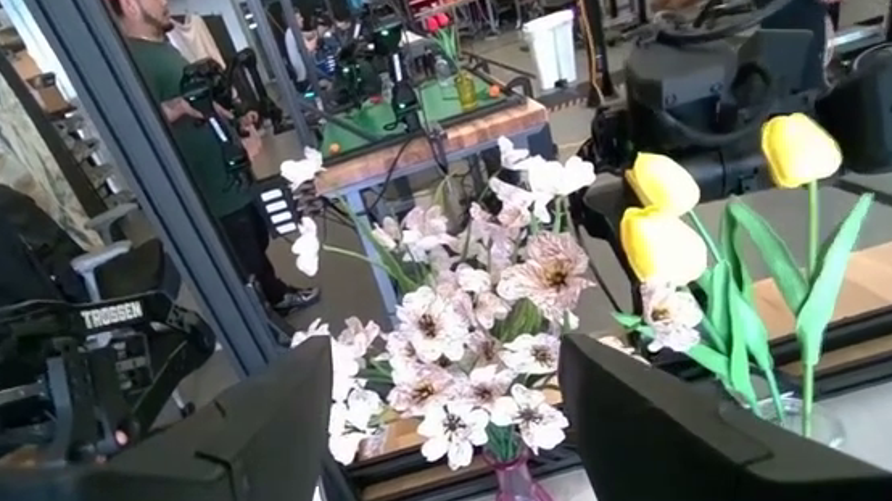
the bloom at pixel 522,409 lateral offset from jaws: Right by 5 cm.
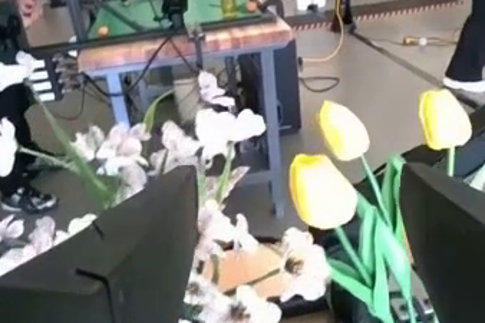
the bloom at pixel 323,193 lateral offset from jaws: Right by 3 cm.
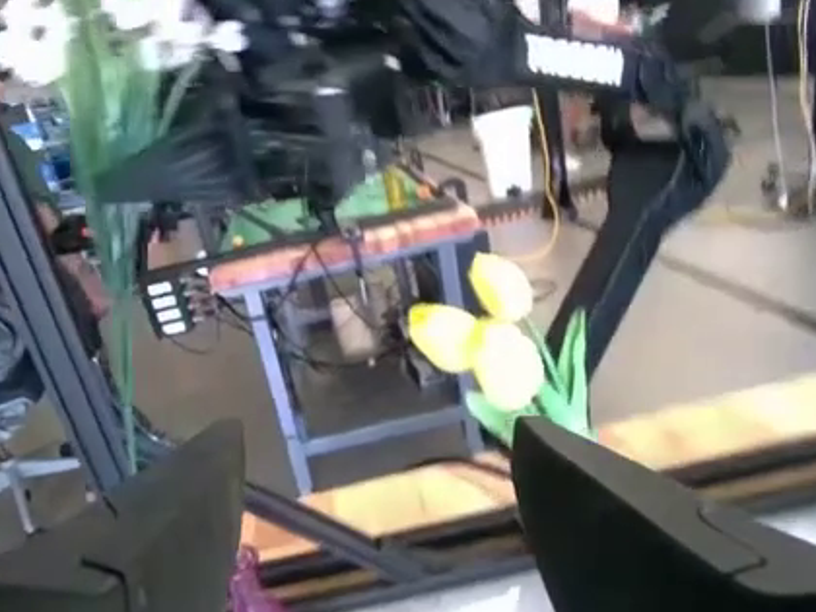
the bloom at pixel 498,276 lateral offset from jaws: Right by 11 cm.
